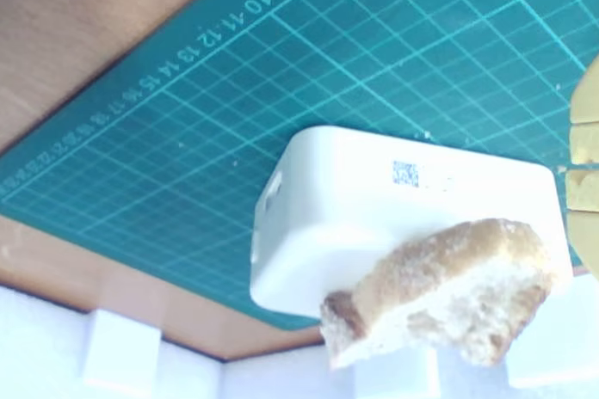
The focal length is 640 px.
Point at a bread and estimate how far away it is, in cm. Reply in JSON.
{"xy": [477, 300], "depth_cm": 26.7}
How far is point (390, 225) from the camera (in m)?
0.279
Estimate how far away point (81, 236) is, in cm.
44.1
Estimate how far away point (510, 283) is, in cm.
24.6
